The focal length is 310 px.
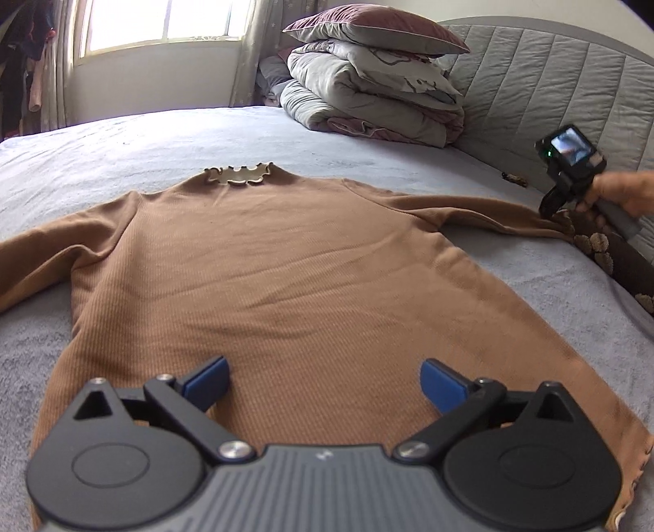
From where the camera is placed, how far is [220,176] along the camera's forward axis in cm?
35.0

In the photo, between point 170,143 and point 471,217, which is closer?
point 471,217

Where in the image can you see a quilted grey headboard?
[552,90]

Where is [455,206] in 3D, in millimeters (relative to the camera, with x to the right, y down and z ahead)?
(163, -100, 344)

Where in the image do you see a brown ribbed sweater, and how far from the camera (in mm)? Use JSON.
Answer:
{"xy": [285, 266], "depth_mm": 227}

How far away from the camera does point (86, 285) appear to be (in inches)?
6.49

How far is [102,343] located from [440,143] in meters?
1.041

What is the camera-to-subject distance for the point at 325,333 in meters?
0.177

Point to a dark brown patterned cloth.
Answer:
(613,254)

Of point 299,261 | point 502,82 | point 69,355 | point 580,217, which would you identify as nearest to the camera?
point 69,355

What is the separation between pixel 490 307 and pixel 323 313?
0.139 metres

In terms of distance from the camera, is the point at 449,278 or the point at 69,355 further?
the point at 449,278

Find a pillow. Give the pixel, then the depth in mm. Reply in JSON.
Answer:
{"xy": [379, 30], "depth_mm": 572}

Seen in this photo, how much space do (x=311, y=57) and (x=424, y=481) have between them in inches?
46.58

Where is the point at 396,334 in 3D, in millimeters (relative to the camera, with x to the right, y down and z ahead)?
(44, 29, 183)

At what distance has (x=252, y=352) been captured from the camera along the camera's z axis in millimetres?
157

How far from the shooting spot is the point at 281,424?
125mm

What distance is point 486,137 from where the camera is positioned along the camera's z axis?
2.746 feet

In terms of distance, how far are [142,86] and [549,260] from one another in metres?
2.536

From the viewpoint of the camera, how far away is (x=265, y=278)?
212 millimetres

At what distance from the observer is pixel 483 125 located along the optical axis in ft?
2.764
